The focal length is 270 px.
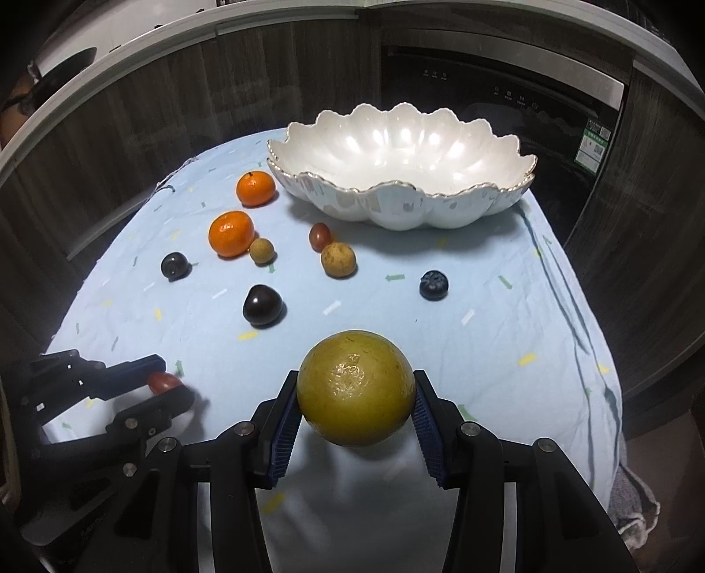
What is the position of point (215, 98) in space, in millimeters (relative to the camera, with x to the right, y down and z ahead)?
(-320, -473, 424)

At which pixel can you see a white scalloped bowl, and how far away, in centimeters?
[396,208], 17.7 centimeters

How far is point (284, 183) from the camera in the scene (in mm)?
227

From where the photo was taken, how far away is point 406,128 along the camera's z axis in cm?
33.0

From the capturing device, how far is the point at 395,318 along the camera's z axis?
0.18m

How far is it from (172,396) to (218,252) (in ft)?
0.48

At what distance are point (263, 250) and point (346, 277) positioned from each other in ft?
0.24

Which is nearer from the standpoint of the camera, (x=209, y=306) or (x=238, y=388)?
(x=238, y=388)

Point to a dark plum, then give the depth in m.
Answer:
[261,305], 0.173 m

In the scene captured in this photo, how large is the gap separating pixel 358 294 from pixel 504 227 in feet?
0.55

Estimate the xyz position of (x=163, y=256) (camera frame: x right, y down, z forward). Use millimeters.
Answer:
(-212, -53, 243)

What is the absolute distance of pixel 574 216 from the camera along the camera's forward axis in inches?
13.12

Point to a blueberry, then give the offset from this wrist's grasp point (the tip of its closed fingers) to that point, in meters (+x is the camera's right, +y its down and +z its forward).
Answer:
(434, 284), offset (0.055, -0.050, 0.055)

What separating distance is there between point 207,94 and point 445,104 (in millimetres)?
534

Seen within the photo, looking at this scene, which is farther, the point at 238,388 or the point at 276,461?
the point at 238,388

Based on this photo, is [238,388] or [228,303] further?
[228,303]

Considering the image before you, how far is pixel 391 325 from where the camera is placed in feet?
0.59

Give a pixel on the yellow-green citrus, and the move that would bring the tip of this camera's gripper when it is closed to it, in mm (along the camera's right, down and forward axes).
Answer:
[355, 388], offset (-1, -9, -43)

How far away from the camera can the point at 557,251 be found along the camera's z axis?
21.1cm

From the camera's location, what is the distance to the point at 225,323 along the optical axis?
0.615ft

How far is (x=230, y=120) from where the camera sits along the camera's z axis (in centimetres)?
48.9

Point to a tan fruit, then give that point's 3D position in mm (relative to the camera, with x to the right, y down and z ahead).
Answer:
[338, 260], at (-12, -32, 197)

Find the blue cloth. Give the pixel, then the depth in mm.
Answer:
(507, 352), 158 mm
